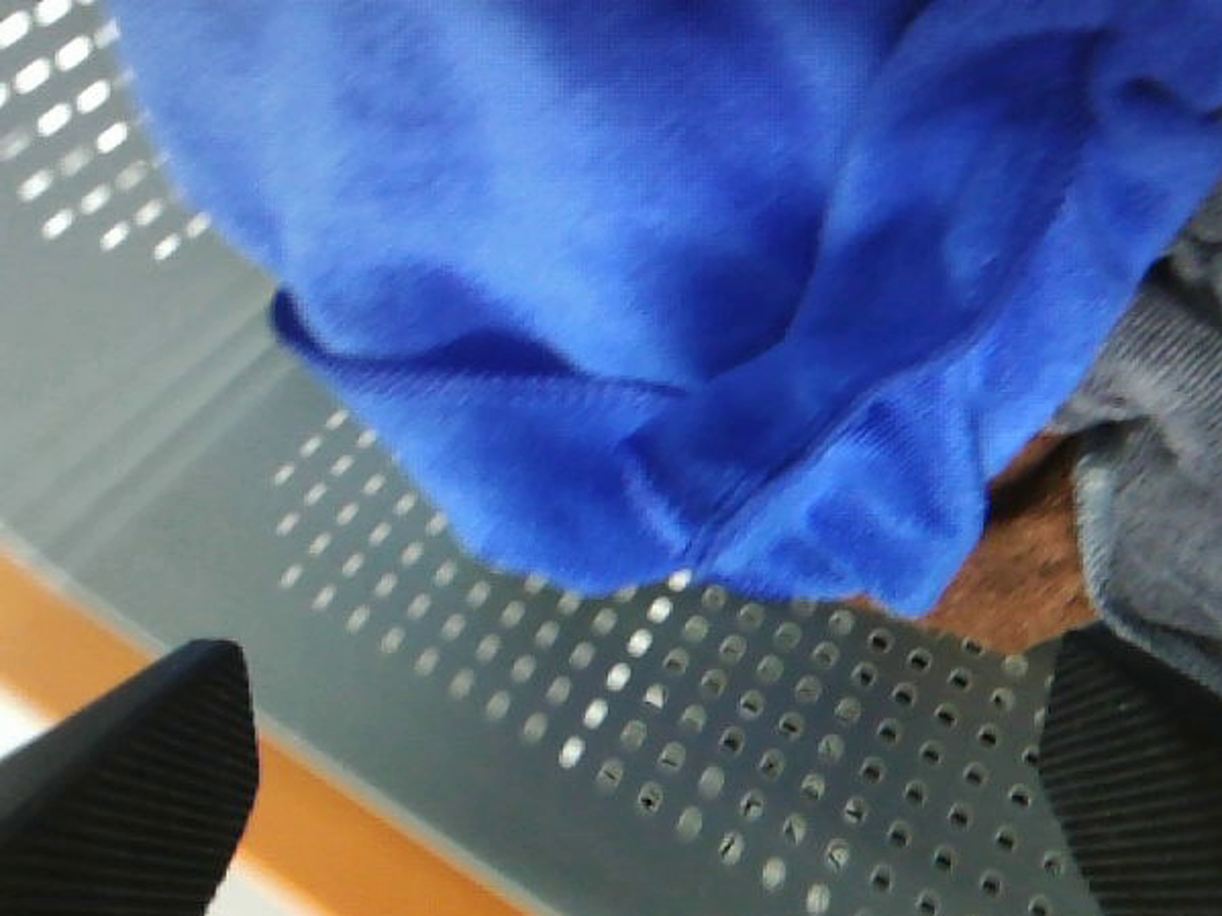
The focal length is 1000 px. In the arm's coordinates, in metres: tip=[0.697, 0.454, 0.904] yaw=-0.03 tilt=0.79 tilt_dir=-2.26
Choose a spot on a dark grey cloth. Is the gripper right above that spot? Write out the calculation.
Dark grey cloth: pixel (1206, 447)
Going straight down, the gripper lands at: (927, 274)
Offset right in the picture ~ 0.053 m
Offset up in the picture ~ -0.025 m
Picture right, in the arm's axes = (cos(yaw), sin(yaw)) = (cos(-0.03), sin(-0.03)) = (1.000, -0.030)
Picture up, in the arm's axes = (-sin(yaw), cos(yaw)) = (0.030, 1.000)
Move = offset right * picture right + offset up * picture up = 0.053 * (1.000, -0.030) + (-0.025) * (0.030, 1.000) = (0.052, -0.027) m
New position = tip + move = (0.697, 0.454) + (0.052, -0.027) = (0.749, 0.427) m
Length of the move = sqrt(0.052**2 + (-0.027)**2) = 0.059 m
Lined up (within 0.02 m)? 0.059 >= 0.02, so no
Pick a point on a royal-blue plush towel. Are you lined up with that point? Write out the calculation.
Royal-blue plush towel: pixel (613, 266)
Going straight down, the gripper lands at: (927, 274)
Offset right in the picture ~ -0.058 m
Offset up in the picture ~ -0.027 m
Picture right, in the arm's axes = (cos(yaw), sin(yaw)) = (cos(-0.03), sin(-0.03)) = (1.000, -0.030)
Picture up, in the arm's axes = (-sin(yaw), cos(yaw)) = (0.030, 1.000)
Move = offset right * picture right + offset up * picture up = -0.058 * (1.000, -0.030) + (-0.027) * (0.030, 1.000) = (-0.059, -0.025) m
New position = tip + move = (0.697, 0.454) + (-0.059, -0.025) = (0.638, 0.429) m
Length of the move = sqrt((-0.059)**2 + (-0.025)**2) = 0.064 m
Lined up (within 0.02 m)? 0.064 >= 0.02, so no
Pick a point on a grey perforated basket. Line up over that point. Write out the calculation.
Grey perforated basket: pixel (817, 798)
Going straight down, the gripper lands at: (927, 274)
Offset right in the picture ~ 0.023 m, ignoring height (the point only appears left of the landing spot because of the viewpoint)
Offset up in the picture ~ -0.114 m
Picture right, in the arm's axes = (cos(yaw), sin(yaw)) = (cos(-0.03), sin(-0.03)) = (1.000, -0.030)
Picture up, in the arm's axes = (-sin(yaw), cos(yaw)) = (0.030, 1.000)
Move = offset right * picture right + offset up * picture up = 0.023 * (1.000, -0.030) + (-0.114) * (0.030, 1.000) = (0.020, -0.115) m
New position = tip + move = (0.697, 0.454) + (0.020, -0.115) = (0.717, 0.339) m
Length of the move = sqrt(0.020**2 + (-0.115)**2) = 0.117 m
Lined up before moving (within 0.02 m)? 0.117 >= 0.02, so no
